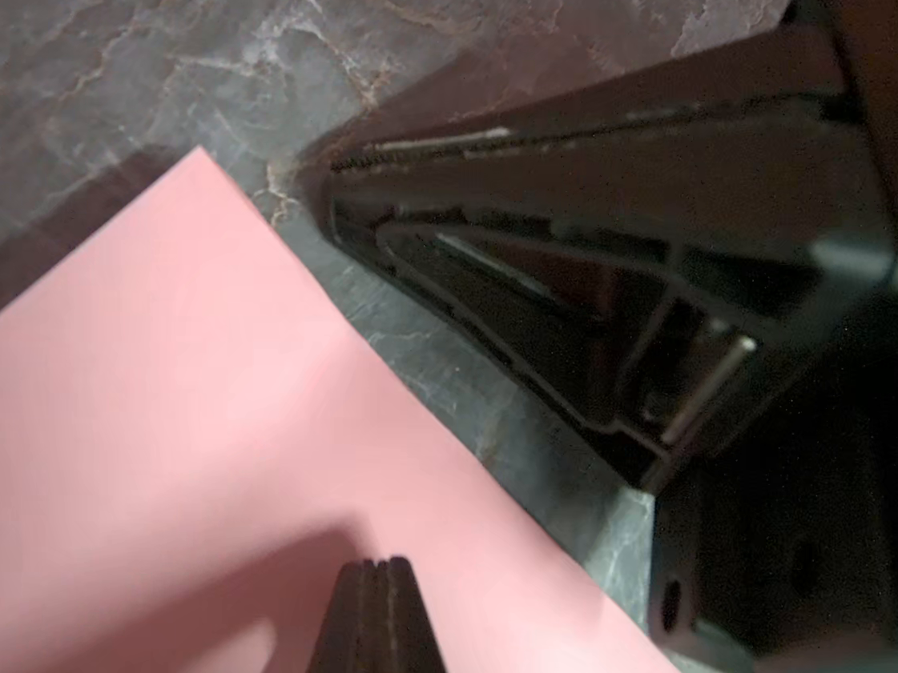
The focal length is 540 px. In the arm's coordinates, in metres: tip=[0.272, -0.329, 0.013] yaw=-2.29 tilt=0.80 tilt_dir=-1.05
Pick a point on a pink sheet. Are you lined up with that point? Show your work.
Pink sheet: at (79, 532)
Going straight down, the gripper lands at: (367, 577)
Error right in the picture ≈ -0.049 m
Error up in the picture ≈ 0.010 m
Picture right, in the arm's axes = (cos(yaw), sin(yaw)) = (cos(-2.29), sin(-2.29)) = (-0.659, -0.752)
Picture up, in the arm's axes = (-sin(yaw), cos(yaw)) = (0.752, -0.659)
Move = error right × picture right + error up × picture up = -0.049 × (-0.659, -0.752) + 0.010 × (0.752, -0.659) = (0.040, 0.030) m
Goal = tip + move = (0.272, -0.329) + (0.040, 0.030) = (0.312, -0.299) m
Length of the move = √(0.040² + 0.030²) = 0.050 m
Lined up (within 0.02 m)? 0.050 ≥ 0.02, so no
